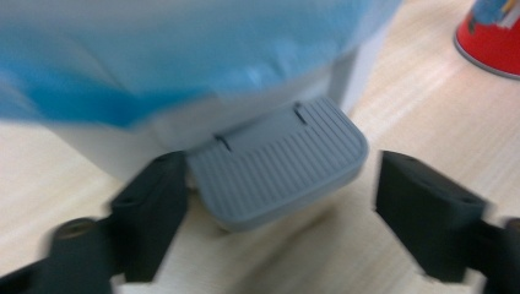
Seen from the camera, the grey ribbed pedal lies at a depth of 0.109 m.
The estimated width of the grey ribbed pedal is 0.060 m.
